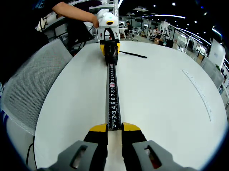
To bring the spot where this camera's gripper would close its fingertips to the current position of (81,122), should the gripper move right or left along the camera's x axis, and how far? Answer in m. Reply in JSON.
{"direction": "left", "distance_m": 0.074}

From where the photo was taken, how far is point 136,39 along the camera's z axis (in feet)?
12.015

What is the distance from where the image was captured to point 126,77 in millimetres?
222

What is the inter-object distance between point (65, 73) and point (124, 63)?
24.1 centimetres

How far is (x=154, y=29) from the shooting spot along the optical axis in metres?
3.452

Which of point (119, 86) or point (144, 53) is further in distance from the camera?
point (144, 53)

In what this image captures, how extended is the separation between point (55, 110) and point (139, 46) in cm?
57.2

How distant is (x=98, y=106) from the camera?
0.157 m

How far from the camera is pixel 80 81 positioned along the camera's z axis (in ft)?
0.699

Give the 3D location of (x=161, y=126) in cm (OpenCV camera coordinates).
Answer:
(9.3, 8.0, 12.0)

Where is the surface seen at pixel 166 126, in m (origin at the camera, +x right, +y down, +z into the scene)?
(0.106, 0.082, 0.118)

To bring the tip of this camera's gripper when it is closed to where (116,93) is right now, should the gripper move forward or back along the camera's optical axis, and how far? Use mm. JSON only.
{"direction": "forward", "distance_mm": 38}

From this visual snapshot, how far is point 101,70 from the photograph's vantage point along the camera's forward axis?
0.249 m

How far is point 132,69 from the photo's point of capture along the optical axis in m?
0.250

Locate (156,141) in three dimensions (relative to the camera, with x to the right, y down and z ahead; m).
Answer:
(0.077, 0.102, 0.100)

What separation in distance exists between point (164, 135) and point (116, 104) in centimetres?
12.1

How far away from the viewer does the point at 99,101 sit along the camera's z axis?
0.166 metres

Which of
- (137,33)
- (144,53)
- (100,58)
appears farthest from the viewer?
(137,33)

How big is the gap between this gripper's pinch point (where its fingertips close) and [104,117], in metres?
0.031

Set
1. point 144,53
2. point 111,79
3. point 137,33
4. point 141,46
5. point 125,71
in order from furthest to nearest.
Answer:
point 137,33
point 141,46
point 144,53
point 125,71
point 111,79

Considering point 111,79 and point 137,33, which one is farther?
point 137,33

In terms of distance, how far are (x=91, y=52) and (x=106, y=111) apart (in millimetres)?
356

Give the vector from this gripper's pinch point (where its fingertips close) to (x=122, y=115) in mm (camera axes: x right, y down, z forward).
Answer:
(8, -7, 18)

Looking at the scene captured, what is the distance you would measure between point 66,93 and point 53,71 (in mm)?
171

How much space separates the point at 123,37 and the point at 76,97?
186.22 inches

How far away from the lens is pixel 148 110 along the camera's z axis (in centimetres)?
14.9

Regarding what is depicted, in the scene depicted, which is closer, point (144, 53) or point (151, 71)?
point (151, 71)
